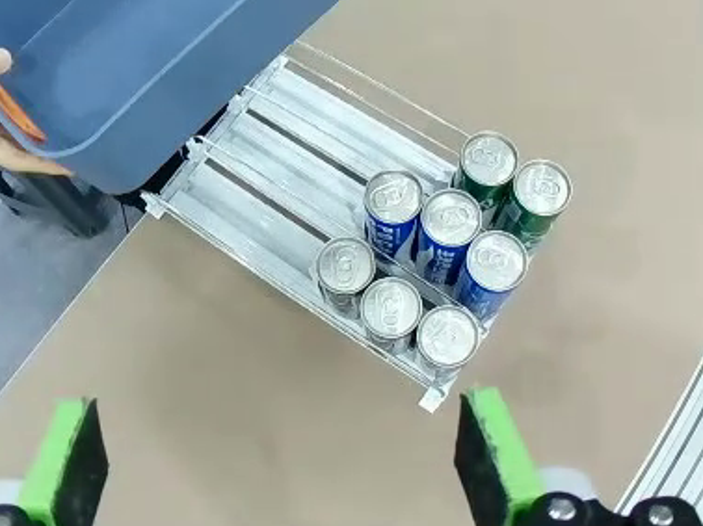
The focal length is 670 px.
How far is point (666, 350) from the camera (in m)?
0.61
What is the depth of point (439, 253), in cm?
56.6
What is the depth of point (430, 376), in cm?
62.2
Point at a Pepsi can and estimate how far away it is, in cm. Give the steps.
Location: (393, 192)
Edges: (367, 214), (419, 214)
Size in the image = 419 - 367 = 52 px
Actual size ≈ 4.4 cm
Depth = focal length × actual size / size in the image = 670 × 4.4 / 52 = 56.7 cm
